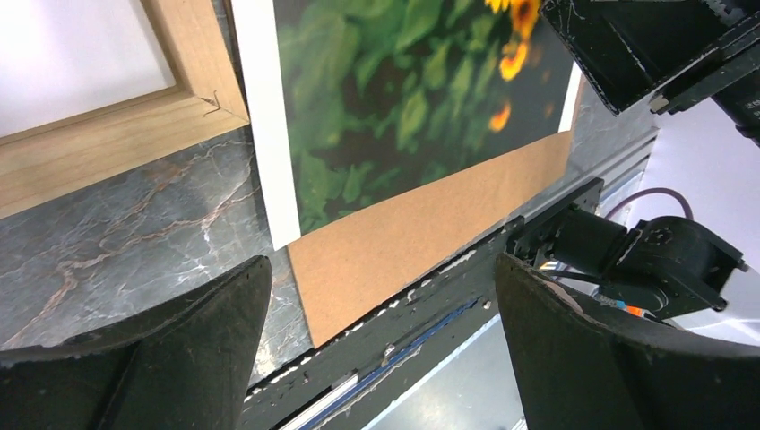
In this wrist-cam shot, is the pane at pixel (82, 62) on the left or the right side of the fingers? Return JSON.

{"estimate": "left"}

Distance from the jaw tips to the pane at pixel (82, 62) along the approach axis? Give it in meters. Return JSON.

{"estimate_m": 0.03}

